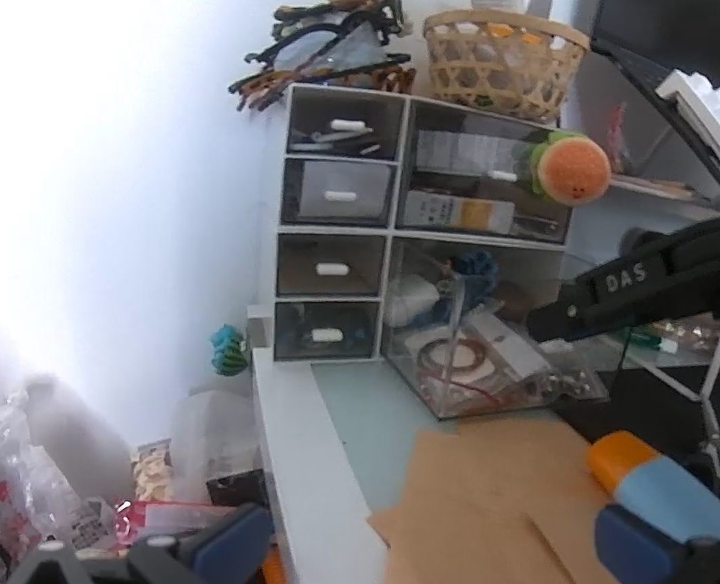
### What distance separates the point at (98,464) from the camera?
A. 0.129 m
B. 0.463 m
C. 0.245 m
B

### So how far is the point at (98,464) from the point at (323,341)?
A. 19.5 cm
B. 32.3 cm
B

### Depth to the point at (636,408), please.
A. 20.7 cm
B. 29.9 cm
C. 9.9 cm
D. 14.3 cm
B

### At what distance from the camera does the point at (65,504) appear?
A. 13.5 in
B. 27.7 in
A

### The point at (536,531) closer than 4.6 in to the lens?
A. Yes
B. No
B

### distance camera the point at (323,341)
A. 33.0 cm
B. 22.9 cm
A

